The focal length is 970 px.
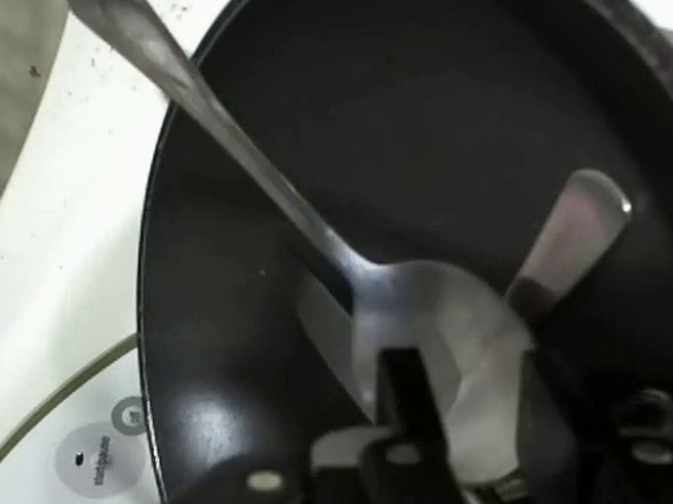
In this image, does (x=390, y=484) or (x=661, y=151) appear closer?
(x=390, y=484)

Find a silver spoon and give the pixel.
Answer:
[233,129]

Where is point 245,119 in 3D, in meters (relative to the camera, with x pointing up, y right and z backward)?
(0.035, -0.024, -0.259)

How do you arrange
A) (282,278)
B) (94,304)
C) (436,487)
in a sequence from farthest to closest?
1. (94,304)
2. (282,278)
3. (436,487)

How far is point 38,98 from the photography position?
0.68m

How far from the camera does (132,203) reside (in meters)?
0.39

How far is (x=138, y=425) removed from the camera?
0.40 metres

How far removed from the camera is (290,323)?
0.27m

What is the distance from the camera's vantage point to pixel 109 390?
0.40m

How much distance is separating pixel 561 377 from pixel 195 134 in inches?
5.78

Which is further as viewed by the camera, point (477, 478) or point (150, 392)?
point (150, 392)

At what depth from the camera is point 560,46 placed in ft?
0.61

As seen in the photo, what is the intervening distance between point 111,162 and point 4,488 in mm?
146

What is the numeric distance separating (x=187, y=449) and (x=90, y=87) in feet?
0.64

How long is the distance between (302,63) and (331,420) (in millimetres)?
97

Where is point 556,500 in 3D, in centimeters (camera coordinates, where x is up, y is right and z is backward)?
(-3.9, 3.4, -15.0)

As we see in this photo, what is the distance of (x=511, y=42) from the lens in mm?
201

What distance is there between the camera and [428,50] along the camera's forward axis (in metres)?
0.22
